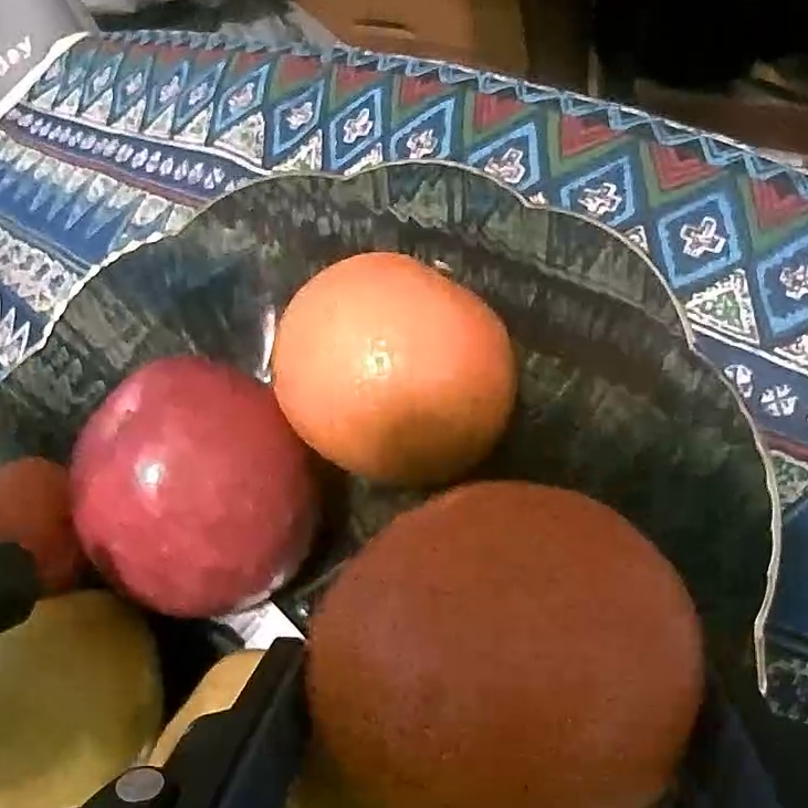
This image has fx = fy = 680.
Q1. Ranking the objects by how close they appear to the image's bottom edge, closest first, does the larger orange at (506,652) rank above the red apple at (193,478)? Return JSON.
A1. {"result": "yes"}

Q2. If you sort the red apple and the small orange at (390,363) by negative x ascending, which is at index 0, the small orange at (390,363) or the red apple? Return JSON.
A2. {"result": "the small orange"}

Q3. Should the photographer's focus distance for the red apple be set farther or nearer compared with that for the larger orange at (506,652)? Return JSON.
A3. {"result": "farther"}

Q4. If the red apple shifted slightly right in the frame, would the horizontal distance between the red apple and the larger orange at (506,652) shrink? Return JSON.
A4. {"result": "yes"}

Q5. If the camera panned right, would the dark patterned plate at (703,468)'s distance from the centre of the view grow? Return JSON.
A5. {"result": "no"}

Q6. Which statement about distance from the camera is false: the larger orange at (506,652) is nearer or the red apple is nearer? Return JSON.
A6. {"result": "the red apple is nearer"}

